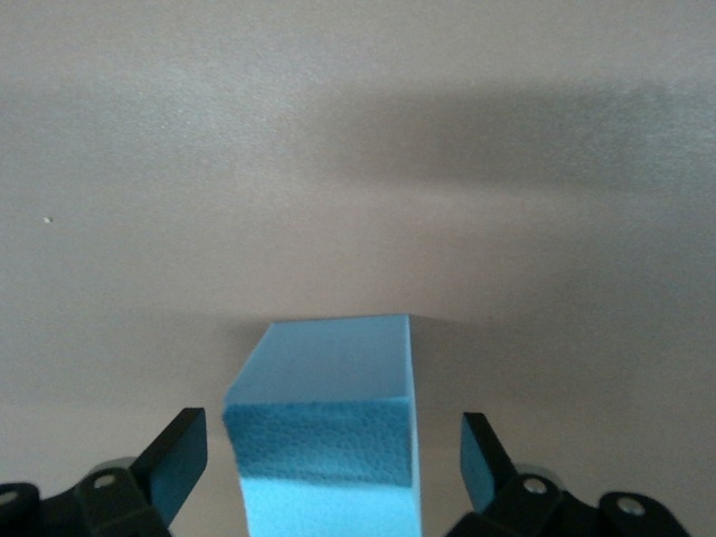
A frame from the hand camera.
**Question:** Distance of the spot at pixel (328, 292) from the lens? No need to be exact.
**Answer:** 175 mm

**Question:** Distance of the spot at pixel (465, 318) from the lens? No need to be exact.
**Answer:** 174 mm

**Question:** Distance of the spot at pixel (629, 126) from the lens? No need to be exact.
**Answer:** 147 mm

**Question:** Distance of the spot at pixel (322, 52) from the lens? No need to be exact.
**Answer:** 148 mm

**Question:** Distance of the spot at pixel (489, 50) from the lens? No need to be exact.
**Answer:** 144 mm

